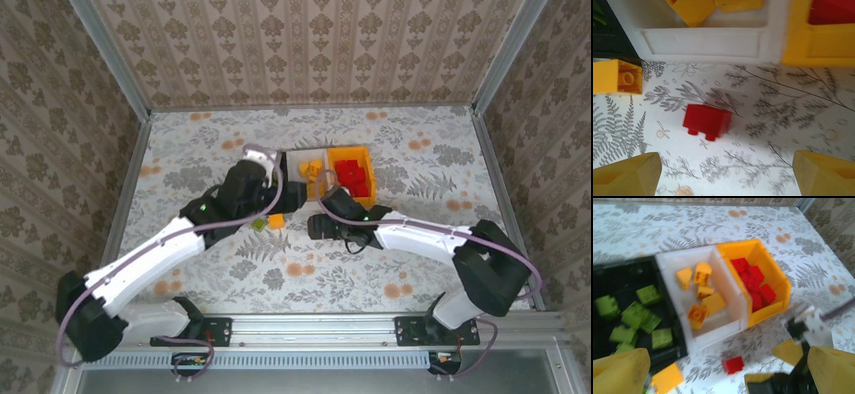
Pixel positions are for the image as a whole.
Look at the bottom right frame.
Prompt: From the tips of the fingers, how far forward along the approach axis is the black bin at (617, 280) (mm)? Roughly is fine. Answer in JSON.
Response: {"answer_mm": 194}

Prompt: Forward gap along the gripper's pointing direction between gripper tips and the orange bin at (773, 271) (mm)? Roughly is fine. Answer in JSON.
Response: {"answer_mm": 285}

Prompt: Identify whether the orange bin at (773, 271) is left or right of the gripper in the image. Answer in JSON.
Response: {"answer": "right"}

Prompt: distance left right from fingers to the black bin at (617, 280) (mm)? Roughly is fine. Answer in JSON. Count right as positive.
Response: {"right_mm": -193}

